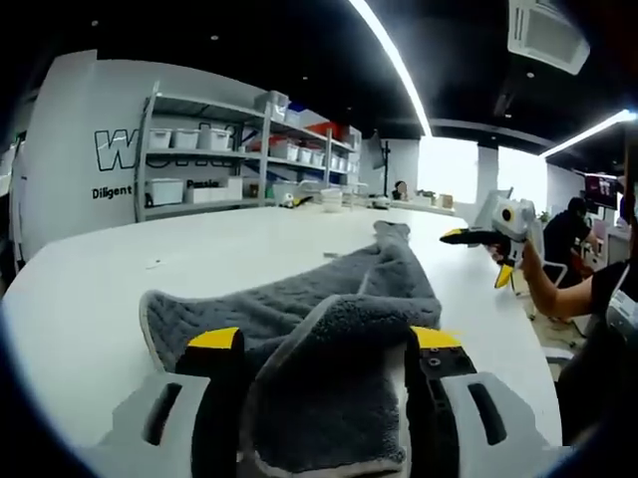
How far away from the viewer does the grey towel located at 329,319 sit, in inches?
Around 5.0 in.
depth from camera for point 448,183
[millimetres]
Its depth is about 4879 mm.
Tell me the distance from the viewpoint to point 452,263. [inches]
Point 452,263 sits about 16.3 in away.
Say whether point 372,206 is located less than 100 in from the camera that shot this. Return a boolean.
true
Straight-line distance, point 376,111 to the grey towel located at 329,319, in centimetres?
About 494.3 cm.
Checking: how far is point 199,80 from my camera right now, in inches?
Its depth is about 74.6 in.
